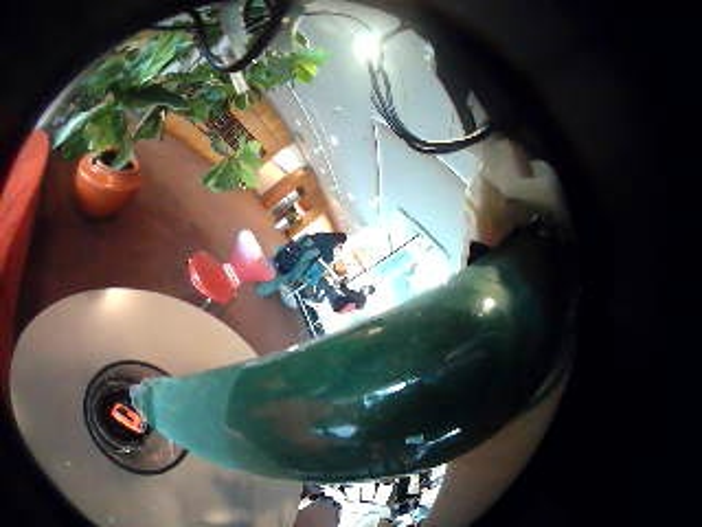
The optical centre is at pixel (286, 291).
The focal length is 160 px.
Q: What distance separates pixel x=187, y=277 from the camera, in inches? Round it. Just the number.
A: 59
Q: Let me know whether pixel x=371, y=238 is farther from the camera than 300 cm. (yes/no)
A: yes
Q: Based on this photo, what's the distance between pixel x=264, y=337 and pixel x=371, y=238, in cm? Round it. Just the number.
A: 473
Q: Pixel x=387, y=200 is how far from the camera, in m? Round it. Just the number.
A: 2.94
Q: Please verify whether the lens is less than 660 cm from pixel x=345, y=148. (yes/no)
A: yes
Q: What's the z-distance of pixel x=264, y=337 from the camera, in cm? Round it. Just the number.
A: 204
